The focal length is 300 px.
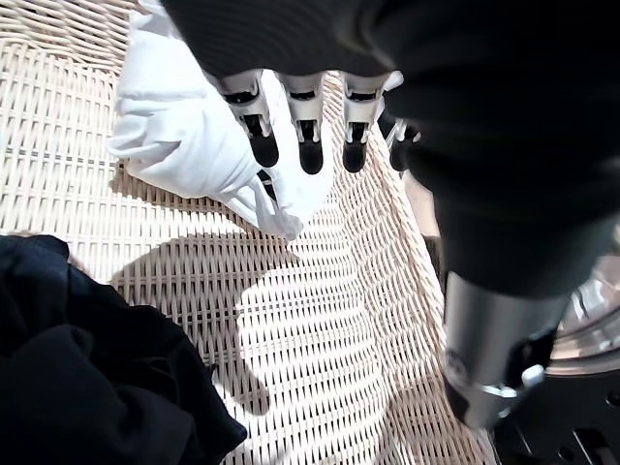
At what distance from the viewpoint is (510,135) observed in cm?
4.9

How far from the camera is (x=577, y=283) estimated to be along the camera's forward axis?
61 mm

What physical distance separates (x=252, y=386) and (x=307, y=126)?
18.8 centimetres

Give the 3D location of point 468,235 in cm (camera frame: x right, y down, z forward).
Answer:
(3.1, -0.3, 6.3)

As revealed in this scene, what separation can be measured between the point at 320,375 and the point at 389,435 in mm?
84

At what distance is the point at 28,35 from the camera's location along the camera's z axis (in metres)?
0.22

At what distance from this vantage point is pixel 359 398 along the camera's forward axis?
0.27m

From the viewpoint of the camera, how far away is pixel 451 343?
8.3 cm

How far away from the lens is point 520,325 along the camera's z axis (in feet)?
0.23

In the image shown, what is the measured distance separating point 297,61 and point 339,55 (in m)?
0.01

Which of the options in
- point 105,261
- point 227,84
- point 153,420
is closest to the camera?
point 227,84

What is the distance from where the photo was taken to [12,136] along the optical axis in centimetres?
20.4

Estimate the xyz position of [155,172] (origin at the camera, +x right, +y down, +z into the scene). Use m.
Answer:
(-0.114, -0.054, 0.215)

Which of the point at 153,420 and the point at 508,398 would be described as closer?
the point at 508,398

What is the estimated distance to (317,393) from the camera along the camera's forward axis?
254 millimetres

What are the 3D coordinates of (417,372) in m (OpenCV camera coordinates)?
(0.088, 0.108, 0.267)

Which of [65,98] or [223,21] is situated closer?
[223,21]

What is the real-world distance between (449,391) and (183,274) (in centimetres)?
20.2

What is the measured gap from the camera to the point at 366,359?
0.29 metres

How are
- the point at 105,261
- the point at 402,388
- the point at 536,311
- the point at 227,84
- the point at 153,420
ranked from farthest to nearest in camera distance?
the point at 402,388 > the point at 105,261 > the point at 153,420 > the point at 227,84 > the point at 536,311

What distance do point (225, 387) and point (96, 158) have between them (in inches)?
7.71

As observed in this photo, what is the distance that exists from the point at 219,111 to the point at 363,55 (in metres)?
0.18

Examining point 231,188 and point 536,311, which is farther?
point 231,188
